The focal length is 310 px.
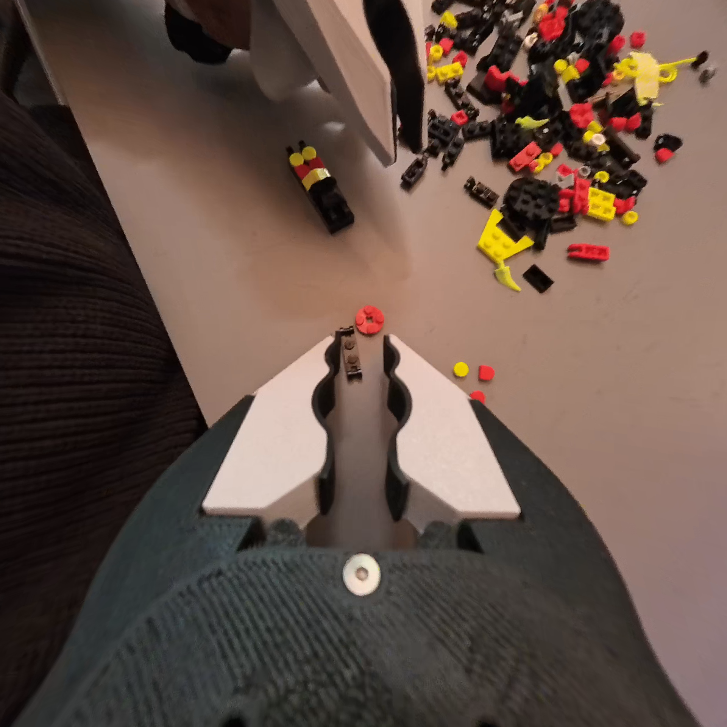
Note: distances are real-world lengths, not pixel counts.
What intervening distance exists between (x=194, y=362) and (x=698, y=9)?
411 millimetres

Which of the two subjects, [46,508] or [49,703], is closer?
[49,703]

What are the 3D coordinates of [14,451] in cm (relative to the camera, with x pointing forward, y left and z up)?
(9.9, 11.3, -2.9)

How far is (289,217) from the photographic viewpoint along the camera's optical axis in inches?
7.01

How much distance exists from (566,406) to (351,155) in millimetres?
195

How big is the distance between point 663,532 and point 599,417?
0.068 meters

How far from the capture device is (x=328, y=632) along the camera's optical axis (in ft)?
0.143

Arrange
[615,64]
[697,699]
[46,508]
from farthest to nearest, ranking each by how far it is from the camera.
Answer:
[615,64], [697,699], [46,508]

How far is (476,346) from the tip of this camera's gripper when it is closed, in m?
0.068

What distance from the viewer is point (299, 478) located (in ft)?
0.227

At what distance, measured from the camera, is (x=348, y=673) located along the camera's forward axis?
4.0 centimetres

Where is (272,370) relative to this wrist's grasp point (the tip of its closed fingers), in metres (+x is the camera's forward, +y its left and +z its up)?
(0.014, 0.050, -0.018)

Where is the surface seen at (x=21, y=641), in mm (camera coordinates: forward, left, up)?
(96, 108, -87)

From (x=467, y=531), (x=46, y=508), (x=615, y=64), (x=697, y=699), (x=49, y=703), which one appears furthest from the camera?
(x=615, y=64)

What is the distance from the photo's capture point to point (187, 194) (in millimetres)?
176

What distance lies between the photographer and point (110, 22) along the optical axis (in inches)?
7.35

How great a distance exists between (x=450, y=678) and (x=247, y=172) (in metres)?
0.223

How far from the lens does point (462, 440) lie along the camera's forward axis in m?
0.079

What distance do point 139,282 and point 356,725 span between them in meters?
0.187

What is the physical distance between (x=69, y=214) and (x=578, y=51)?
307 millimetres

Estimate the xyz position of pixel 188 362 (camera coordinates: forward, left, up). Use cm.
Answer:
(16.4, 9.4, 0.1)

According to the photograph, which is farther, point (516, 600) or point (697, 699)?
point (697, 699)

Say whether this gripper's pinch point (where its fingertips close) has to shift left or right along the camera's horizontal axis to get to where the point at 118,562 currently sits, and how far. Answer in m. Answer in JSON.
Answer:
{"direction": "left", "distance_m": 0.044}

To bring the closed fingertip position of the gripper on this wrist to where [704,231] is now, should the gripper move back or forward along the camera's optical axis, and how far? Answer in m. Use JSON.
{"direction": "forward", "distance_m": 0.038}

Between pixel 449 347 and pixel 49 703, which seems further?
pixel 449 347

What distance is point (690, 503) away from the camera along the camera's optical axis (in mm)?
169

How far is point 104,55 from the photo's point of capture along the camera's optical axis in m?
0.184
